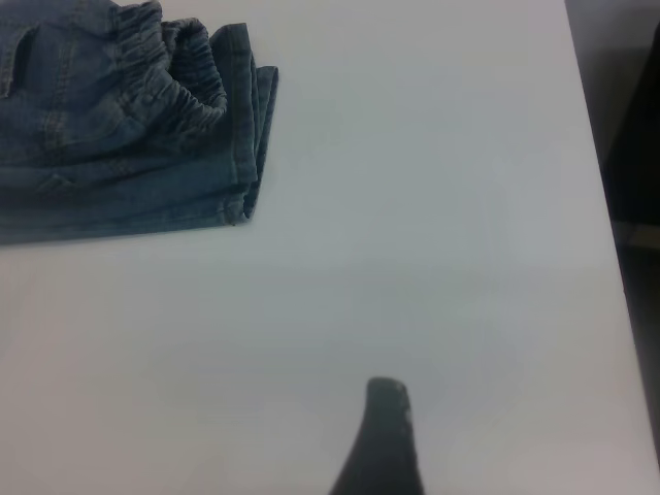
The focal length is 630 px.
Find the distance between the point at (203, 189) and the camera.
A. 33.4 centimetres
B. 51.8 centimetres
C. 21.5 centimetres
B. 51.8 centimetres
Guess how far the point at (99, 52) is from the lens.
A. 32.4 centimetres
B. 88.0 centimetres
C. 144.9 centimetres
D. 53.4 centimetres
D. 53.4 centimetres
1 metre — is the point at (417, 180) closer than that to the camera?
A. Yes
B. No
A. Yes
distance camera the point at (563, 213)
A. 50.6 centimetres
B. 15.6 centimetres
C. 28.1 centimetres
A. 50.6 centimetres
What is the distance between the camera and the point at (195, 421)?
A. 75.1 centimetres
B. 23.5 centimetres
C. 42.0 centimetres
C. 42.0 centimetres
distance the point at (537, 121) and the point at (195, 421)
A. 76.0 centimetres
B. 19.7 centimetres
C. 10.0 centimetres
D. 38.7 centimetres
D. 38.7 centimetres
